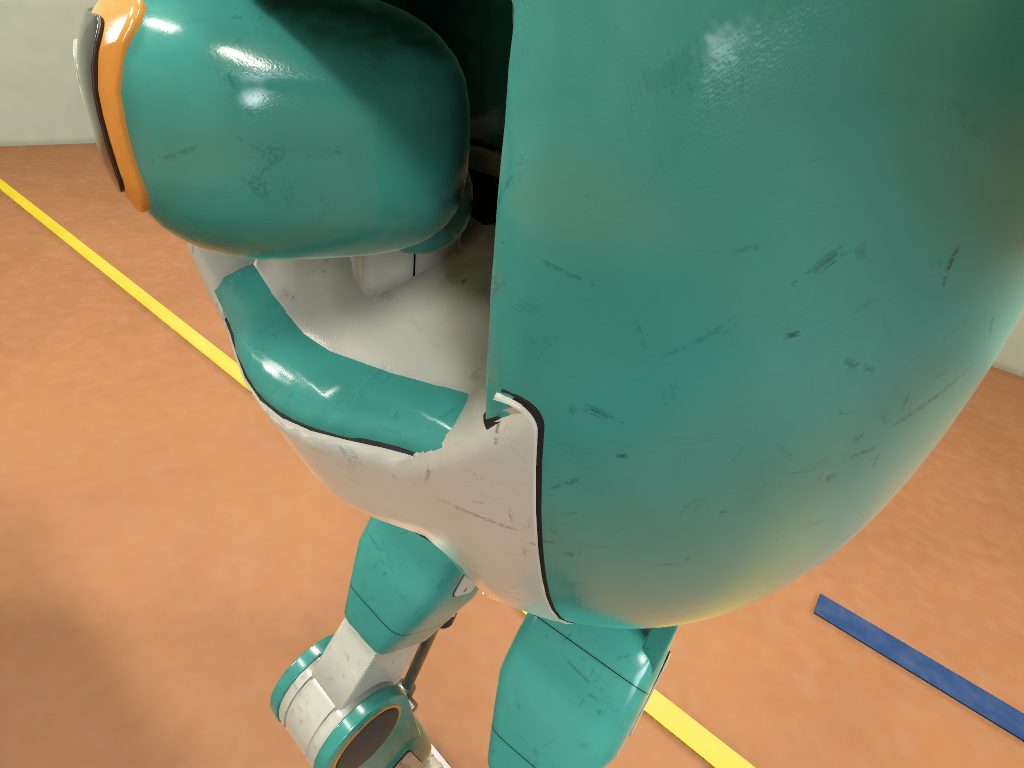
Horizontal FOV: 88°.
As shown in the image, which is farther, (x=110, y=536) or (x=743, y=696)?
(x=110, y=536)

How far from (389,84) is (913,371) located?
5.88 inches

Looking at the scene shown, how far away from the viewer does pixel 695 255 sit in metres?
0.106

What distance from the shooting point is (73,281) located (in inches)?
81.35

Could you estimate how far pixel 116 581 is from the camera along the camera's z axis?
1078 millimetres

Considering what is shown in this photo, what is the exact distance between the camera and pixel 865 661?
1.161 m

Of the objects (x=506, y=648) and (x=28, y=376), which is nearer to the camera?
(x=506, y=648)

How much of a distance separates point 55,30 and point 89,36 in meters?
4.738

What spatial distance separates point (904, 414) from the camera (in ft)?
0.483

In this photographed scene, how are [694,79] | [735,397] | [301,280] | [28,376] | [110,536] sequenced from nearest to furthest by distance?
[694,79], [735,397], [301,280], [110,536], [28,376]

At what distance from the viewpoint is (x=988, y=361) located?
0.163 metres

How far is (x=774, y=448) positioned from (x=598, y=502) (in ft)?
0.165

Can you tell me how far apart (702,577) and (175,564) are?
4.126 ft

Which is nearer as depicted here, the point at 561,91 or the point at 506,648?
the point at 561,91

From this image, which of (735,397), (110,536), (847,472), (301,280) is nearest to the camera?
(735,397)

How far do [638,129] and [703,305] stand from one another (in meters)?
0.038

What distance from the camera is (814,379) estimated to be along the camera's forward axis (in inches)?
4.97

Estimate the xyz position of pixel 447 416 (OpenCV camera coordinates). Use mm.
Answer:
(-20, 10, 168)

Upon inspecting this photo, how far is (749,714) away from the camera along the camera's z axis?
3.381 feet

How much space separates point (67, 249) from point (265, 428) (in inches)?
62.82

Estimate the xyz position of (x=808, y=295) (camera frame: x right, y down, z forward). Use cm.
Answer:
(6.2, -1.9, 11.2)

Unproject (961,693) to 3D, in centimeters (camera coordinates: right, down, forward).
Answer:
(94.7, 65.2, 112.3)

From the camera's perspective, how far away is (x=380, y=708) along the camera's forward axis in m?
0.521
